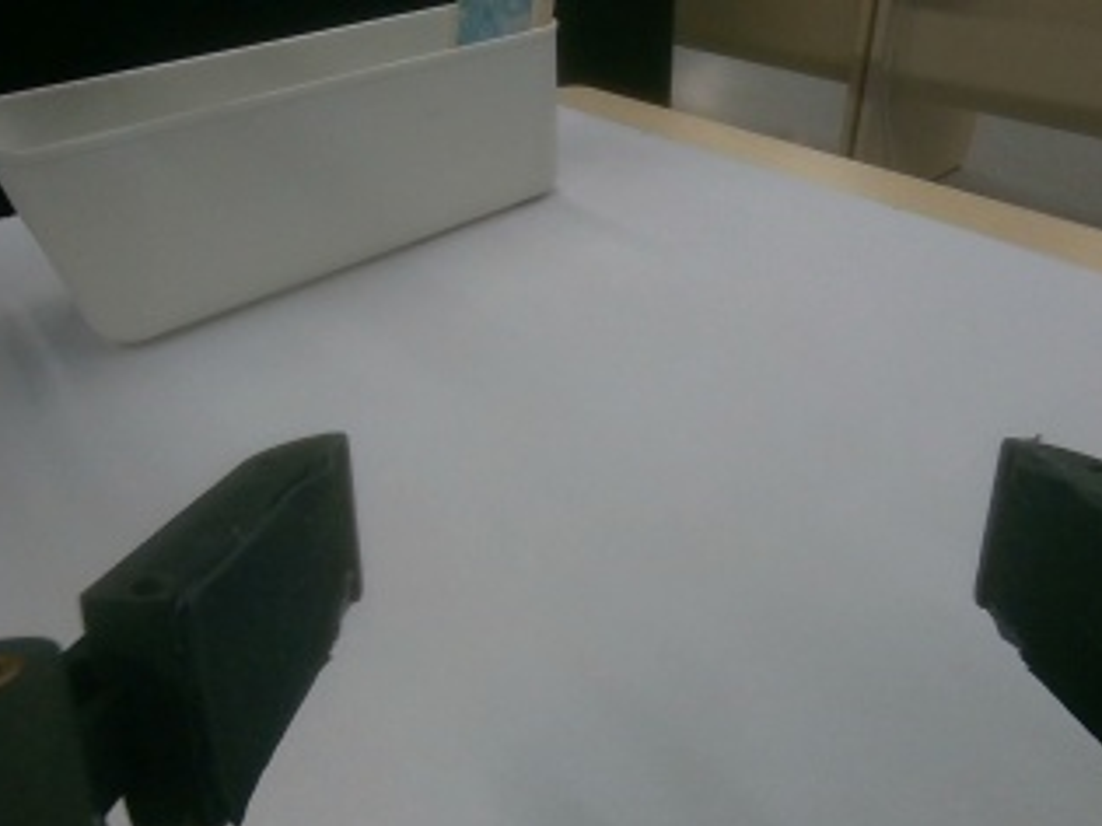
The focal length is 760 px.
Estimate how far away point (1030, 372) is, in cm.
30.9
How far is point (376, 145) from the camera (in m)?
0.374
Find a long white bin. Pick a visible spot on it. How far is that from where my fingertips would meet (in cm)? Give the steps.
Where the fingertips would meet: at (657, 463), depth: about 11.2 cm
Long white bin: at (208, 176), depth: about 33.4 cm
Ahead = object depth - fingertip depth = 33.4 - 11.2 = 22.2 cm
Right of the fingertips: about -18.1 cm
Down from the fingertips: about -11.4 cm
Total distance = sqrt(ahead^2 + right^2 + down^2) = sqrt(22.2^2 + (-18.1)^2 + (-11.4)^2) = 30.8 cm
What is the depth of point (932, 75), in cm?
159.3
